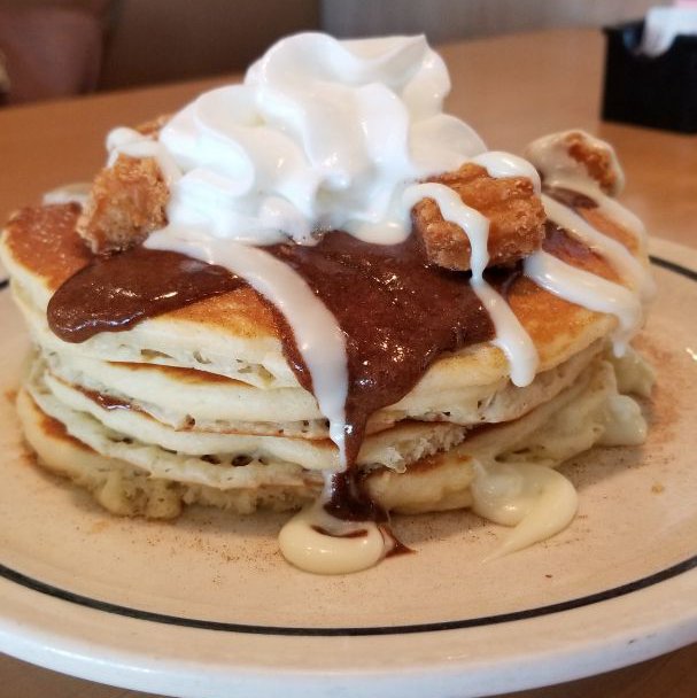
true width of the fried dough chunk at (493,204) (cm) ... 2.7
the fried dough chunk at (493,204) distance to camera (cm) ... 27.7
